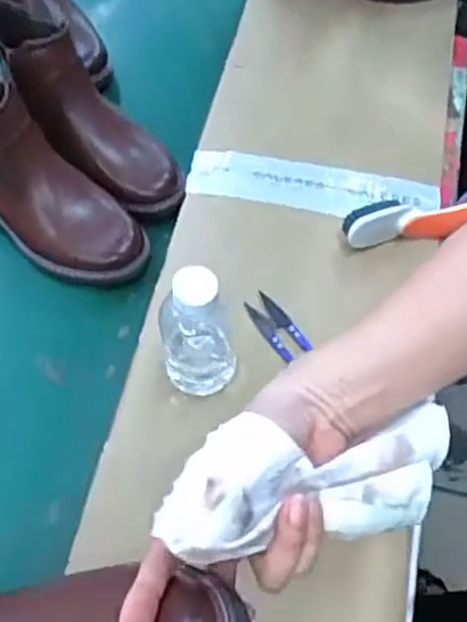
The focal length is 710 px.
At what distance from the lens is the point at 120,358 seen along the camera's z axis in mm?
642

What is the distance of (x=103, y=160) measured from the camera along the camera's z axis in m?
0.675

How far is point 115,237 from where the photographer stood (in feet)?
2.113

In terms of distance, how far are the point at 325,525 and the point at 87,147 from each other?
43.5 cm

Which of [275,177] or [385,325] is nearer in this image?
[385,325]

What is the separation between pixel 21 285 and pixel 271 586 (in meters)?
0.411

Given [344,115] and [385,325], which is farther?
[344,115]

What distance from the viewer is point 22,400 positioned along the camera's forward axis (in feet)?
2.056

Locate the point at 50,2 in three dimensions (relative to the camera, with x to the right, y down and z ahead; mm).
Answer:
(-200, -337, 754)

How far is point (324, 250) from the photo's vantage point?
66.9 cm

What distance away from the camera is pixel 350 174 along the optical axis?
685mm

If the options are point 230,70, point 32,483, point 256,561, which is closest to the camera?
point 256,561

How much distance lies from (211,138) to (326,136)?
13.8cm

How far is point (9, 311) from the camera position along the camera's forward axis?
663 mm

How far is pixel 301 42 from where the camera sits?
0.777 m

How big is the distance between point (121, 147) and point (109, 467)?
0.997 feet

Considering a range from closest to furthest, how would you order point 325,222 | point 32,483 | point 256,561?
point 256,561, point 32,483, point 325,222

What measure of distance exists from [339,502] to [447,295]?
0.416 feet

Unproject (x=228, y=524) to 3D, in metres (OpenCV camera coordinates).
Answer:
(-0.002, 0.103, 0.350)

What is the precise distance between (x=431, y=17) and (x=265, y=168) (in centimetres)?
30.3

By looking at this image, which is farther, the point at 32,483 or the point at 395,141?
the point at 395,141

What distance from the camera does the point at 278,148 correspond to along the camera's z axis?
852 millimetres

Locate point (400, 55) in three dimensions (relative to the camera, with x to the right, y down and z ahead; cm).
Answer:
(19.1, -29.3, 79.0)
